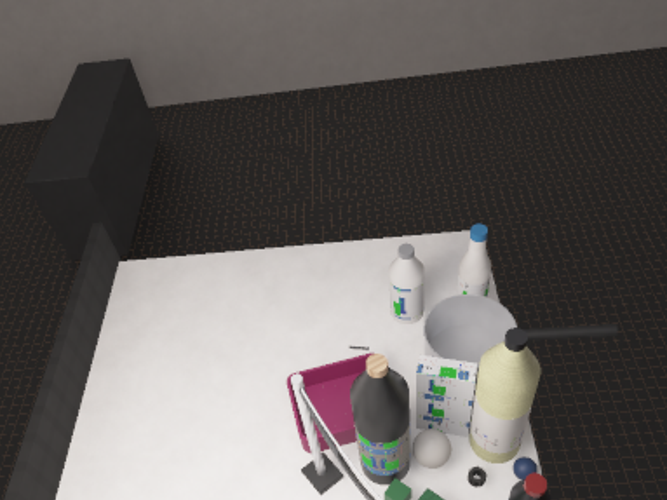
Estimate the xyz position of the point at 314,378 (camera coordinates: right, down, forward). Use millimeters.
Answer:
(-37, 248, 1181)

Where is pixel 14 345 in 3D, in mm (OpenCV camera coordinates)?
(-1291, 391, 2514)

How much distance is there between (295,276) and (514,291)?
1.319 metres

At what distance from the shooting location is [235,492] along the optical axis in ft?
3.477

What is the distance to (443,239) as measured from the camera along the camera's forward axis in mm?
1437

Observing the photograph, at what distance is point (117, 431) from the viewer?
1.170 metres

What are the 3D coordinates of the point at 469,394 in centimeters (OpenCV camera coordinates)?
(21.9, 23.3, 98.7)

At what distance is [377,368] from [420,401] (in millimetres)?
233

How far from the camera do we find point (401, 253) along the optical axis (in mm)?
1163

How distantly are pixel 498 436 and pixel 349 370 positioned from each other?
0.322 m

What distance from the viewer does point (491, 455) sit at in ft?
3.383

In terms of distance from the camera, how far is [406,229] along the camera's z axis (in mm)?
2754

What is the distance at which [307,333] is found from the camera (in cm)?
128.8

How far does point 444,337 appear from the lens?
1241 millimetres

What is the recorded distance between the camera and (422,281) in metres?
1.207
